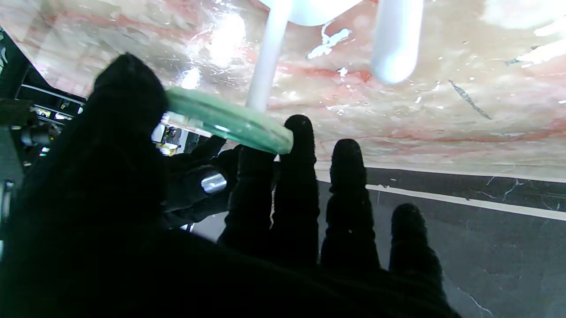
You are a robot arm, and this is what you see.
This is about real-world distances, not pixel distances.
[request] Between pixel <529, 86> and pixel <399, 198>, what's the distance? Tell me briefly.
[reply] Straight-line distance, pixel <529, 86> to pixel <399, 198>: 14.9 inches.
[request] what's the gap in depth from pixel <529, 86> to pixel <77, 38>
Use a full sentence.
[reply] The depth offset of pixel <77, 38> relative to pixel <529, 86> is 3.2 inches.
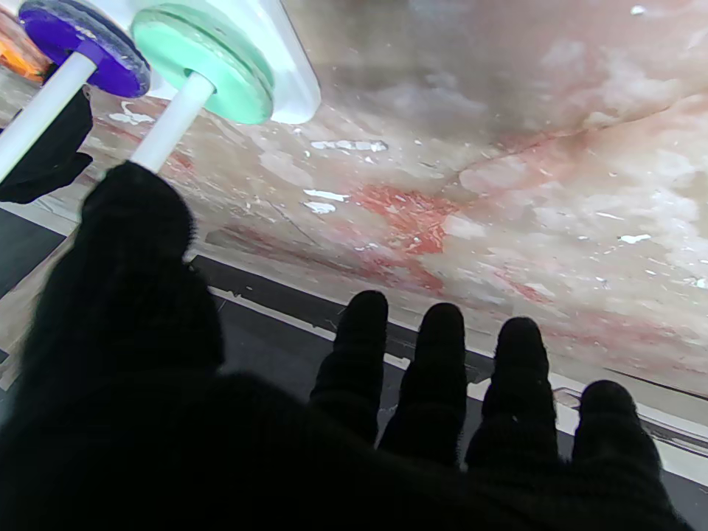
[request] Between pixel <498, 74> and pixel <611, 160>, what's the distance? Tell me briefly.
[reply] Straight-line distance, pixel <498, 74> to pixel <611, 160>: 2.4 inches.
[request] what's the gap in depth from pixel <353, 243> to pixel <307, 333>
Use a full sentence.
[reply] The depth offset of pixel <307, 333> relative to pixel <353, 243> is 11.6 inches.
